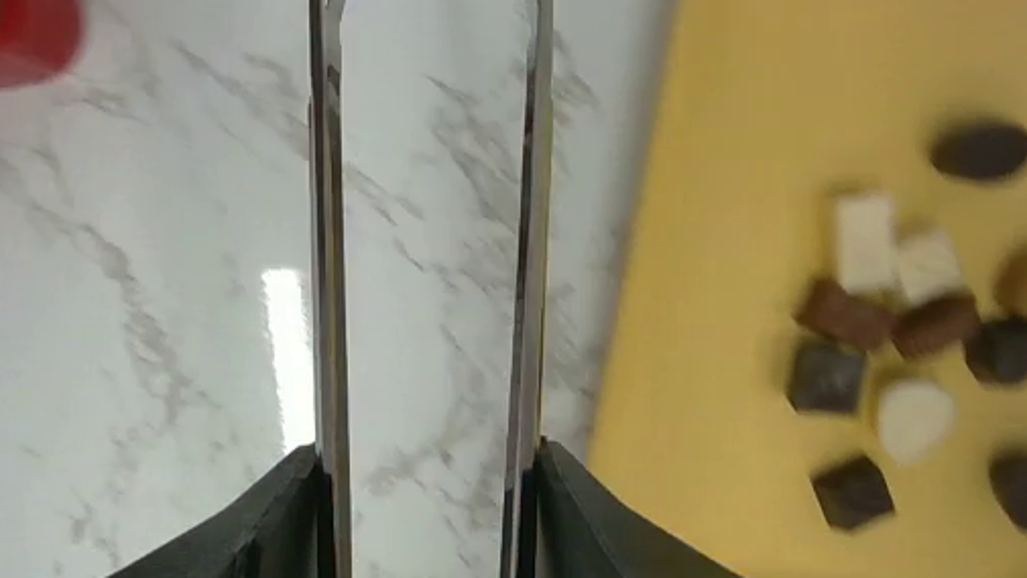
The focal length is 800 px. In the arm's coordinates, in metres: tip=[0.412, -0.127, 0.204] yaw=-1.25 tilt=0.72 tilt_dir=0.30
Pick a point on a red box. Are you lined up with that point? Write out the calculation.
Red box: pixel (27, 39)
Going straight down, the gripper lands at: (426, 332)
Offset right in the image ≈ -0.132 m
Offset up in the image ≈ 0.108 m
Image right, in the arm's axes = (cos(yaw), sin(yaw)) = (cos(-1.25), sin(-1.25)) = (0.315, -0.949)
Image up, in the arm's axes = (-sin(yaw), cos(yaw)) = (0.949, 0.315)
Move = offset right × image right + offset up × image up = -0.132 × (0.315, -0.949) + 0.108 × (0.949, 0.315) = (0.061, 0.159) m
Goal = tip + move = (0.412, -0.127) + (0.061, 0.159) = (0.473, 0.032) m
Distance to move = √(0.061² + 0.159²) = 0.170 m
Lined up (within 0.02 m)? 0.170 ≥ 0.02, so no
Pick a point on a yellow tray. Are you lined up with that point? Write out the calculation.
Yellow tray: pixel (867, 5)
Going straight down, the gripper lands at: (426, 332)
Offset right in the image ≈ 0.176 m
Offset up in the image ≈ 0.129 m
Image right, in the arm's axes = (cos(yaw), sin(yaw)) = (cos(-1.25), sin(-1.25)) = (0.315, -0.949)
Image up, in the arm's axes = (-sin(yaw), cos(yaw)) = (0.949, 0.315)
Move = offset right × image right + offset up × image up = 0.176 × (0.315, -0.949) + 0.129 × (0.949, 0.315) = (0.178, -0.126) m
Goal = tip + move = (0.412, -0.127) + (0.178, -0.126) = (0.590, -0.253) m
Distance to move = √(0.178² + (-0.126)²) = 0.218 m
Lined up (within 0.02 m)? 0.218 ≥ 0.02, so no
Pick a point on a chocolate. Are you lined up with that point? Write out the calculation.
Chocolate: pixel (855, 497)
Going straight down, the gripper lands at: (426, 332)
Offset right in the image ≈ 0.183 m
Offset up in the image ≈ -0.071 m
Image right, in the arm's axes = (cos(yaw), sin(yaw)) = (cos(-1.25), sin(-1.25)) = (0.315, -0.949)
Image up, in the arm's axes = (-sin(yaw), cos(yaw)) = (0.949, 0.315)
Move = offset right × image right + offset up × image up = 0.183 × (0.315, -0.949) + (-0.071) × (0.949, 0.315) = (-0.010, -0.196) m
Goal = tip + move = (0.412, -0.127) + (-0.010, -0.196) = (0.402, -0.323) m
Distance to move = √((-0.010)² + (-0.196)²) = 0.196 m
Lined up (within 0.02 m)? 0.196 ≥ 0.02, so no
